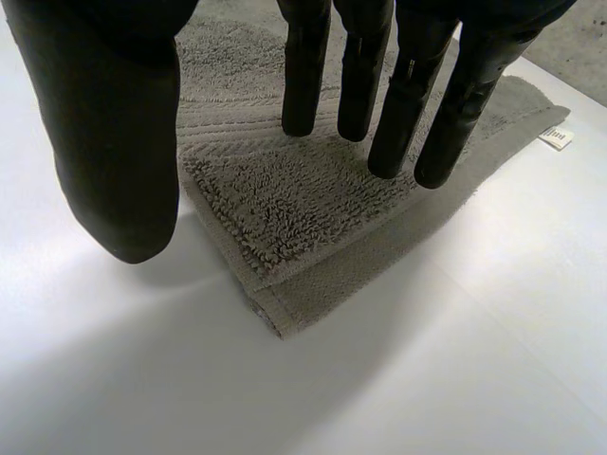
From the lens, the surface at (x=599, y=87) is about 0.517 m away.
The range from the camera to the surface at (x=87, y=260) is 0.166 m.
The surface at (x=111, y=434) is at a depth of 0.133 m.
